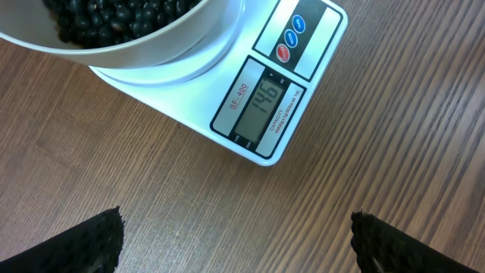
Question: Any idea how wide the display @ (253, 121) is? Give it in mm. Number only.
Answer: 20

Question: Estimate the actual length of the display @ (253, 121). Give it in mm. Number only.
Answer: 50

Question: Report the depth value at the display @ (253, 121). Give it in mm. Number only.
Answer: 199

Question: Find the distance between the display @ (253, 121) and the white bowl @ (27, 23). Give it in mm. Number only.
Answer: 160

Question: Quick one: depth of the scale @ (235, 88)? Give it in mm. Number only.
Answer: 198

